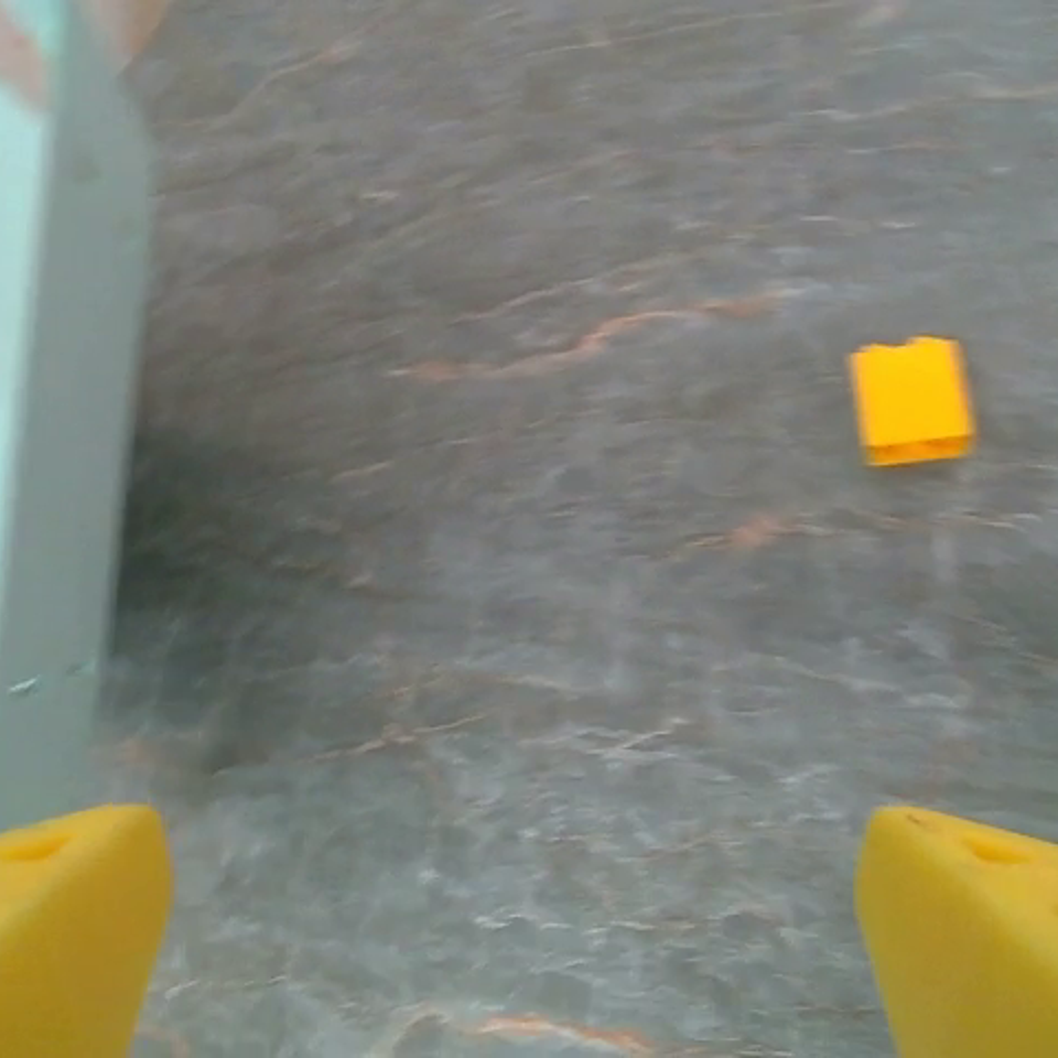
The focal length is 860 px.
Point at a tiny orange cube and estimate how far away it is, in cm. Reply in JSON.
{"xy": [909, 386], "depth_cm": 29.2}
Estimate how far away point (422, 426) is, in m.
0.381
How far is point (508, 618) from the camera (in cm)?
32.7
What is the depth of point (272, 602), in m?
0.370
